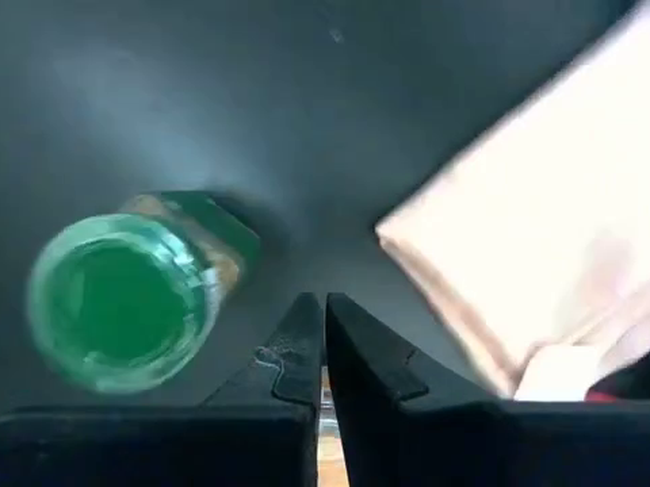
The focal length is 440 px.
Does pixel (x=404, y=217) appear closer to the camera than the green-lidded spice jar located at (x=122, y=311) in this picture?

no

